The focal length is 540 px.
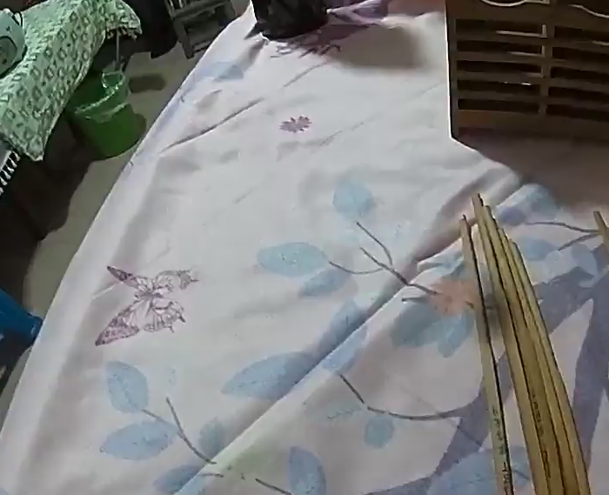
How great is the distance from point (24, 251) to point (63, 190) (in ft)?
0.94

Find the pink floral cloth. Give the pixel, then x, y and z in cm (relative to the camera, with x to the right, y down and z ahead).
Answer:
(273, 298), at (-1.9, 3.1, 32.4)

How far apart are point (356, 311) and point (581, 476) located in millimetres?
154

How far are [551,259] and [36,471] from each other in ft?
1.11

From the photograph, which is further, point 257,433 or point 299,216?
point 299,216

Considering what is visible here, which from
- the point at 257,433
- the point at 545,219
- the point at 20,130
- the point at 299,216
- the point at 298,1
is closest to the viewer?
the point at 257,433

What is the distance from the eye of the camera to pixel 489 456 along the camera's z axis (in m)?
0.23

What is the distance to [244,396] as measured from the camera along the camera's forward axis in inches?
11.08

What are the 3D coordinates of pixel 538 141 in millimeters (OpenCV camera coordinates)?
(177, -89, 384)

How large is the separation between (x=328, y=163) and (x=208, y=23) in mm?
2272

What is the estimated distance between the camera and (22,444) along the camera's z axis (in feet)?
0.92

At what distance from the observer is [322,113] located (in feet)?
1.48

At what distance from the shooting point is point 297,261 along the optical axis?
341 millimetres

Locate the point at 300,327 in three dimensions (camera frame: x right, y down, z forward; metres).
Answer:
(-0.002, 0.046, 0.306)

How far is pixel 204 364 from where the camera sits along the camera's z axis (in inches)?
11.83

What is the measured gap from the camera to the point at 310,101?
469 millimetres

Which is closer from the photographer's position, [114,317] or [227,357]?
[227,357]

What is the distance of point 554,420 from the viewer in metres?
0.23
